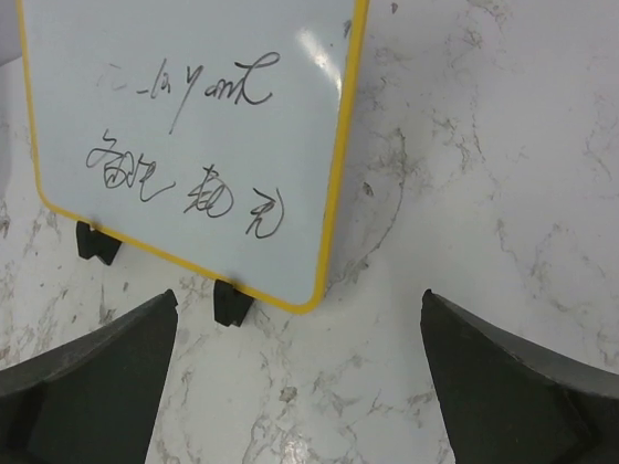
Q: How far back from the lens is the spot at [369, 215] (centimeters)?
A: Roughly 30.7 centimeters
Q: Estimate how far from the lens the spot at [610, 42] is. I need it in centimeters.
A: Roughly 29.7 centimeters
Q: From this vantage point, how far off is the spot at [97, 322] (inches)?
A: Roughly 13.9 inches
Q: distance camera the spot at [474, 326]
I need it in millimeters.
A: Roughly 109 millimeters
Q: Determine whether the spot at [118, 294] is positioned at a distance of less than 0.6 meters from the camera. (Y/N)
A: Y
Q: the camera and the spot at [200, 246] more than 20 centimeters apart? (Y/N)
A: Y
